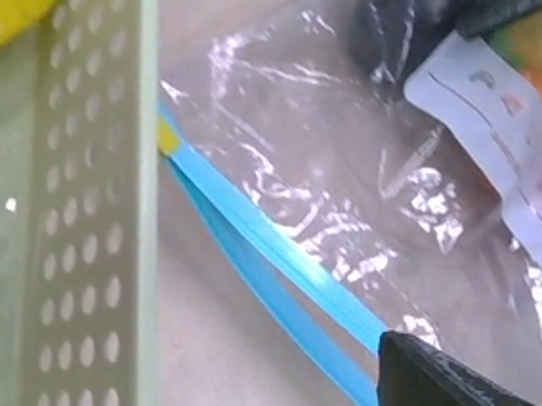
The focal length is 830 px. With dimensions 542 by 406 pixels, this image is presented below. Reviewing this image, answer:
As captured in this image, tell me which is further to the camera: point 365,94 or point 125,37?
point 365,94

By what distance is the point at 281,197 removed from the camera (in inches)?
13.72

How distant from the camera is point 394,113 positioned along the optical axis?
1.261 ft

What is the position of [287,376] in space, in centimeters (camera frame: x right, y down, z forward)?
(0.5, 6.9, 33.0)

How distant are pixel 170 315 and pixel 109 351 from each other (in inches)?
3.44

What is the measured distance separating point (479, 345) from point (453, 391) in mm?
293

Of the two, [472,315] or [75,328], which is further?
[472,315]

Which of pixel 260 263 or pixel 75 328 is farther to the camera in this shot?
pixel 260 263

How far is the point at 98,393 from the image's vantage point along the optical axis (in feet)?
0.722

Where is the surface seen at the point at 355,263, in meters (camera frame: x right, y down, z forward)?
(0.035, 0.026, 0.363)

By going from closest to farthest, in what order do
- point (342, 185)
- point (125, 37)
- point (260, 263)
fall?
point (125, 37)
point (260, 263)
point (342, 185)

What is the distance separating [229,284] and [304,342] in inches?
1.47

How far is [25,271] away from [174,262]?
60 mm

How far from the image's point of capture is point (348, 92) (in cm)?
38.2

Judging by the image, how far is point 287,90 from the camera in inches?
14.35

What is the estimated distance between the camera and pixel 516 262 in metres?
0.417

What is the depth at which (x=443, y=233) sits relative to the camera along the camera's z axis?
0.396 metres

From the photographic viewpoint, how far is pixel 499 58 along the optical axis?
0.352 metres

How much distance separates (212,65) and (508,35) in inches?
5.03

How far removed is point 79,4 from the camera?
270mm

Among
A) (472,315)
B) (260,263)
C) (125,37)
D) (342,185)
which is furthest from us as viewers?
(472,315)

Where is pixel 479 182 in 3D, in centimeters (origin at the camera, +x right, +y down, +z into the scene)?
(9.5, -1.0, 39.7)
